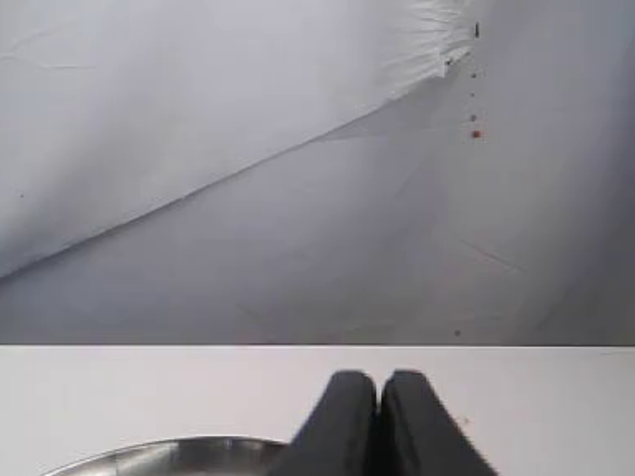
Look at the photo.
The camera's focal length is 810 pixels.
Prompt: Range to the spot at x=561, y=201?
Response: 911 mm

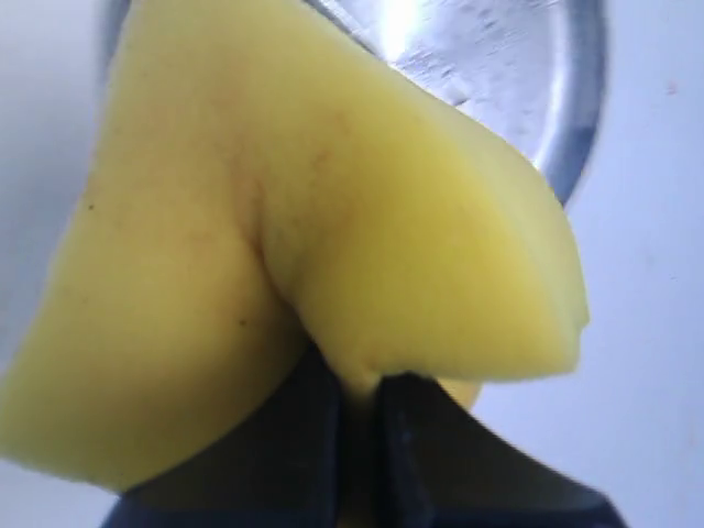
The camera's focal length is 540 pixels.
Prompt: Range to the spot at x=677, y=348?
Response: 371 mm

